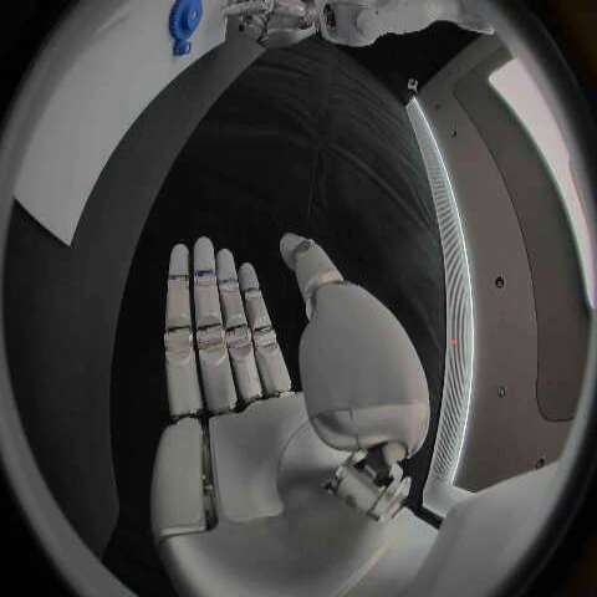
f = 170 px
What is the distance between the camera and the spot at [244, 182]? Round it. 22 inches
How far from the camera would you say the spot at [378, 270] is? Round it. 30 inches
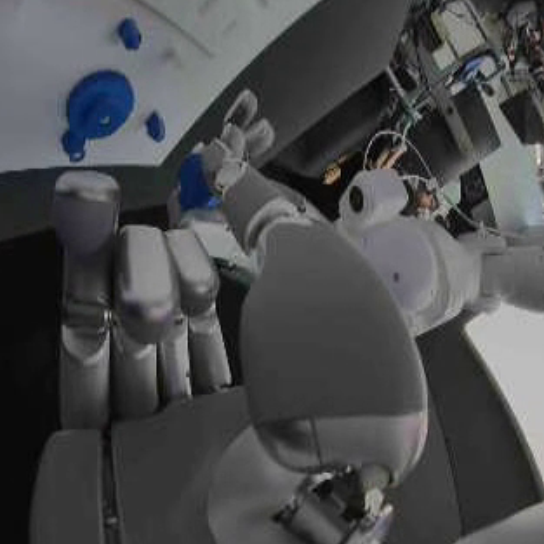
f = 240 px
What is the distance between the camera and the spot at [122, 94]? Round it. 6 inches
How far from the camera would you say the spot at [58, 35] is? Round it. 3 inches
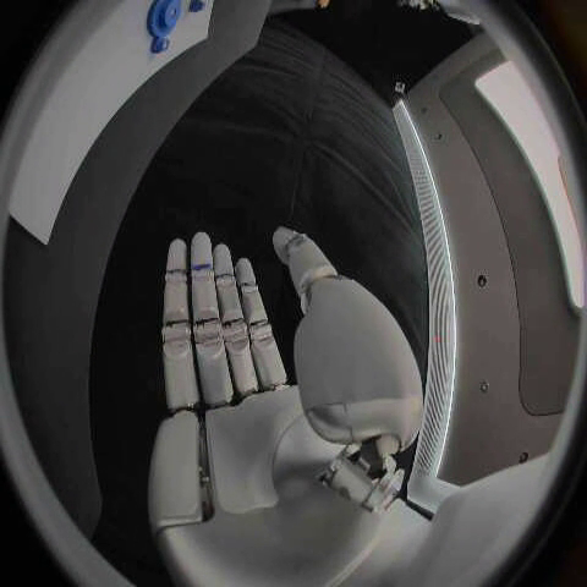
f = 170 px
What is the distance between the camera and the spot at [270, 185]? Round it. 25 inches
How far from the camera would you say the spot at [322, 214] is? Round it. 28 inches
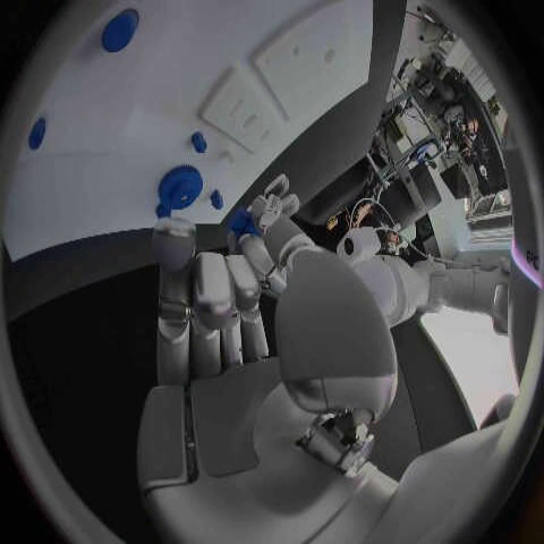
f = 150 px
What is the distance between the camera and the spot at [359, 175]? Round it. 42 inches
How far from the camera would you say the spot at [144, 280] is? Round it. 19 inches
